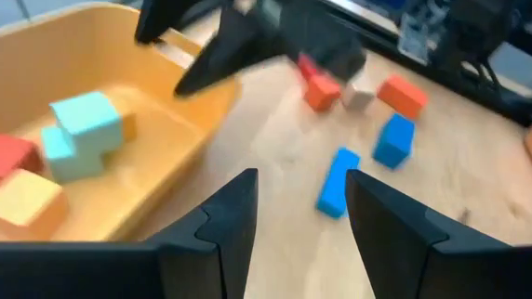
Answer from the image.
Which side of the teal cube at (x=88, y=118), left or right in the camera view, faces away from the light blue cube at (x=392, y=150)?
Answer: Left
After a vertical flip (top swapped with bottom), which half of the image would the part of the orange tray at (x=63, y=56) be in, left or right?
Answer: Left
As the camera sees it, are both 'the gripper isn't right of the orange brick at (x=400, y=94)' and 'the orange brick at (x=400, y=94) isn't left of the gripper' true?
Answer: Yes
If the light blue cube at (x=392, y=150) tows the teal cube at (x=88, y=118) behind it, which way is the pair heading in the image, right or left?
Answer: Right
